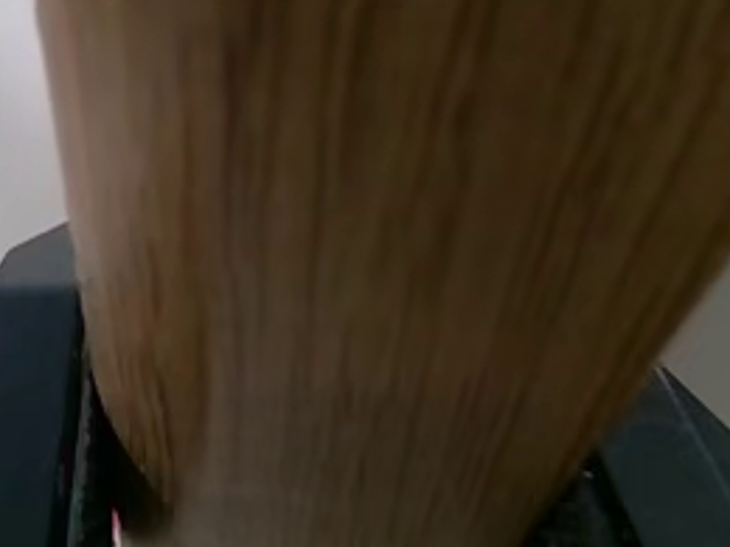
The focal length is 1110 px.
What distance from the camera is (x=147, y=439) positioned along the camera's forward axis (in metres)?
0.064

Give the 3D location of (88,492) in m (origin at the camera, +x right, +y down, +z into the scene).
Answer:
(-0.015, 0.012, 0.062)

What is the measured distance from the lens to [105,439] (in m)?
0.067

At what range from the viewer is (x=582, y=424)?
0.064 m

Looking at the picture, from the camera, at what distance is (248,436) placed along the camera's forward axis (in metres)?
0.061

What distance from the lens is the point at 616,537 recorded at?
6.5 centimetres

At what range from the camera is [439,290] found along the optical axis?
5.3cm

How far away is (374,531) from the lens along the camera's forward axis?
0.071 m

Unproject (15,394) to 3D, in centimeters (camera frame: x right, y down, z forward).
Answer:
(-2.0, 0.7, 6.3)

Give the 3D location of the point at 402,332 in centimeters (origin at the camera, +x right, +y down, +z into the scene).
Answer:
(0.2, 0.3, 5.5)

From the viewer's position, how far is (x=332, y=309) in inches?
2.10

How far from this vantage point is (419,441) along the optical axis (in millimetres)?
62
